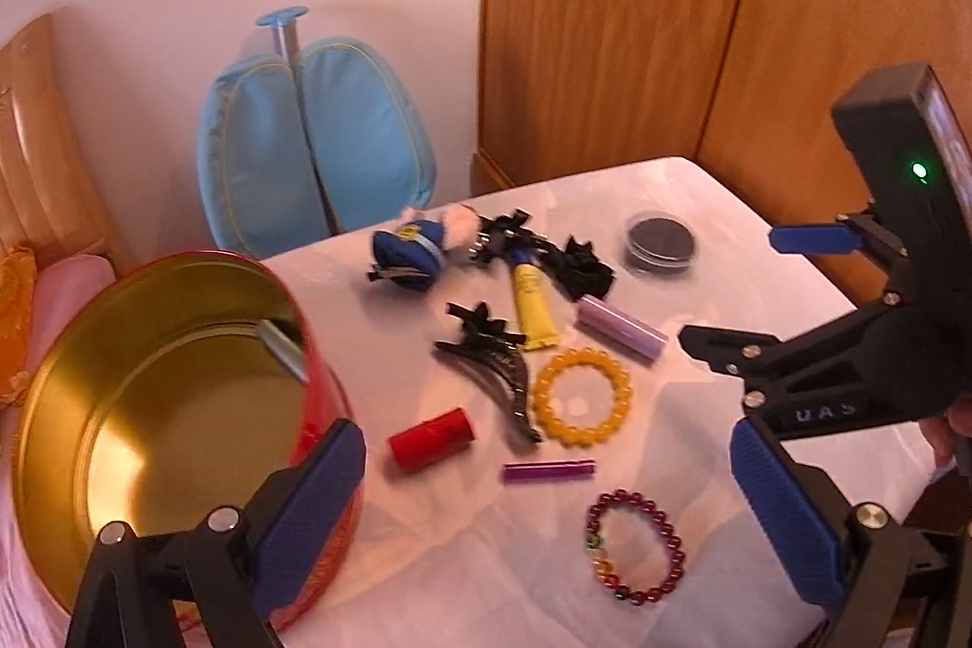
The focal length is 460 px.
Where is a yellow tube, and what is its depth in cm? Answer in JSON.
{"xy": [535, 321], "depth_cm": 35.7}
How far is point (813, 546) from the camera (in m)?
0.07
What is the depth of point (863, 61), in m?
0.34
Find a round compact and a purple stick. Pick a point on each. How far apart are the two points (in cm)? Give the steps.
Round compact: at (659, 241), depth ≈ 42.3 cm
Purple stick: at (523, 471), depth ≈ 27.5 cm
Offset across the image ≈ 20.5 cm
Depth offset = 42.3 − 27.5 = 14.8 cm
Total distance = √(offset across the image² + depth offset²) = √(20.5² + 14.8²) = 25.3 cm
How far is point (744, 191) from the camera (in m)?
0.56
